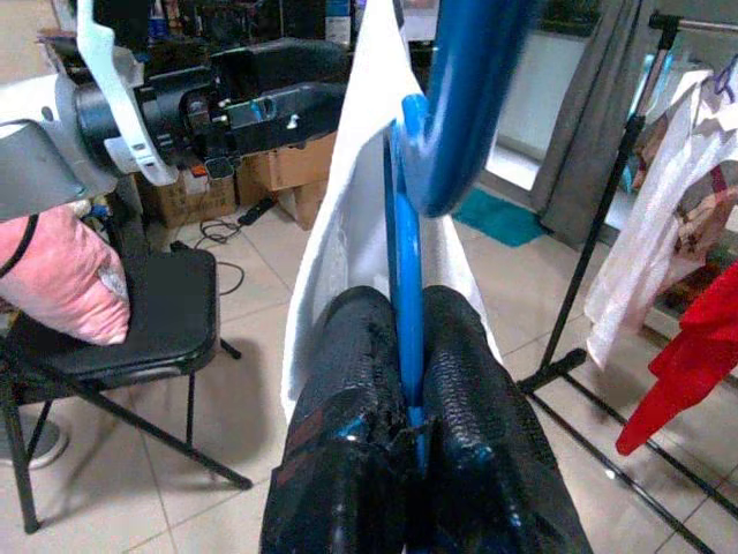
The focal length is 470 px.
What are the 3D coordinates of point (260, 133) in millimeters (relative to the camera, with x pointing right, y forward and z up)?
(-50, 211, 63)

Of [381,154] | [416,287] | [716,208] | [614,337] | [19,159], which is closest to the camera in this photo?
[416,287]

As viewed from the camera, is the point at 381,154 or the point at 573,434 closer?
the point at 381,154

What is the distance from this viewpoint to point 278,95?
0.670 feet

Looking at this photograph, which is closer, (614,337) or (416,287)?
(416,287)

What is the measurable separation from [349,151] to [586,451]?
43.69 inches

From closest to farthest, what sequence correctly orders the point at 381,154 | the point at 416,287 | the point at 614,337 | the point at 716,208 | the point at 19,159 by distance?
the point at 416,287 < the point at 381,154 < the point at 19,159 < the point at 716,208 < the point at 614,337

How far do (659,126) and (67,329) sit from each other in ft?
3.784

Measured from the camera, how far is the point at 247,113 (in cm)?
20.6

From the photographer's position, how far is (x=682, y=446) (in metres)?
1.026

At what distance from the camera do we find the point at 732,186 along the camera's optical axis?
0.672 m

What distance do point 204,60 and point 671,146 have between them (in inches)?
33.90

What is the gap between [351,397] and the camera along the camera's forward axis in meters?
0.062

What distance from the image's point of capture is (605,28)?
4.582 feet

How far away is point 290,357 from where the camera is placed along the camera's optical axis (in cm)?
10.9

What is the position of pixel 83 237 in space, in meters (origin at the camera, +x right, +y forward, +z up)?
(-0.491, 0.790, 0.057)

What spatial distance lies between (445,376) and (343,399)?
0.015 metres

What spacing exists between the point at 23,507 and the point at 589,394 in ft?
4.032

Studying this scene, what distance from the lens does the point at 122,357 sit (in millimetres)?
807

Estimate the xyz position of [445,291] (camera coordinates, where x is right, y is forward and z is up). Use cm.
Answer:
(1.5, 9.3, -0.4)

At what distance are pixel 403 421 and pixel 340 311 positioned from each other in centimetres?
2.8

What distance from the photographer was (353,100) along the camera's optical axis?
0.346ft

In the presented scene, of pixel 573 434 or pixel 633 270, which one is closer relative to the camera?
pixel 633 270
